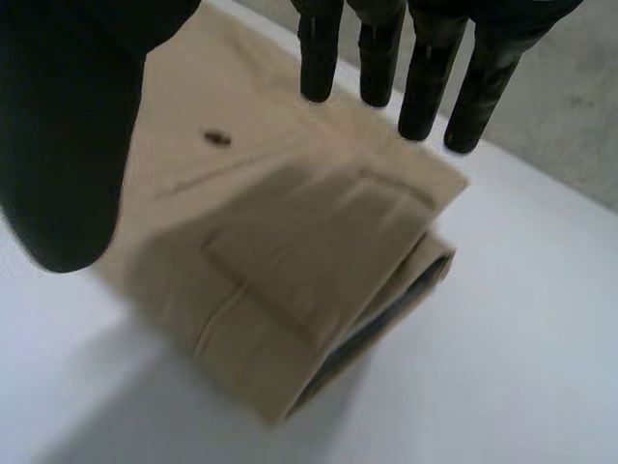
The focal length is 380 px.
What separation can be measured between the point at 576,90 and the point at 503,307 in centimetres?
25.1

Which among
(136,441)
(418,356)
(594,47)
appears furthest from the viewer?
(594,47)

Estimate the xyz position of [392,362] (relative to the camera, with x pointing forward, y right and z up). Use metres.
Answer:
(0.235, 0.054, -0.083)

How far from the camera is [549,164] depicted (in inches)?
16.59

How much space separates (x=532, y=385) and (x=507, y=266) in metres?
0.10

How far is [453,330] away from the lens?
0.26m

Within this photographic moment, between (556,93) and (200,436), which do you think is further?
(556,93)

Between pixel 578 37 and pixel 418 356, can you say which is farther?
pixel 578 37

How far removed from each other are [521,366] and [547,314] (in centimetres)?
6.1

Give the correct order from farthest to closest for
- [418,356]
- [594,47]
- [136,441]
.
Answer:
[594,47] > [418,356] > [136,441]

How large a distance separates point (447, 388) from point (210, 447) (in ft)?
0.47

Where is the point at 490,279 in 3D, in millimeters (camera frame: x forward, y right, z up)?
(302, 147, -41)

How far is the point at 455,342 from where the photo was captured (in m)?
0.26

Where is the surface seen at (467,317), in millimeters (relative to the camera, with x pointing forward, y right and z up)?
(271, 116, -63)

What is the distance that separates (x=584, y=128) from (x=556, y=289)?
190mm

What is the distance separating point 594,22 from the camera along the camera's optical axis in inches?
13.70

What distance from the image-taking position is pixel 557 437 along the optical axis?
0.23 m

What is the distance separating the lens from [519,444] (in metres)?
0.22

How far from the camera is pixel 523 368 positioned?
25.4 cm

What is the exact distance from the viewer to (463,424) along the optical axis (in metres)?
0.22

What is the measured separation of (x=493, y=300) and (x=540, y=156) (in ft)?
0.74

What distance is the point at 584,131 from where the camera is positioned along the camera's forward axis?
39.0 cm
